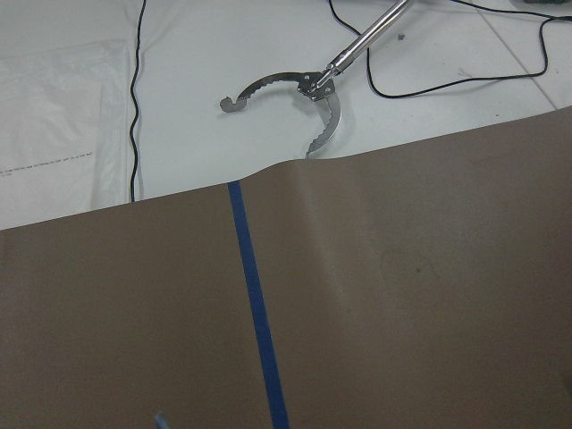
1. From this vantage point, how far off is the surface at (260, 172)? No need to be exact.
360mm
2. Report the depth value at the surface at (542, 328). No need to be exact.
281mm
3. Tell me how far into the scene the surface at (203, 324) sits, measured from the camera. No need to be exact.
296mm
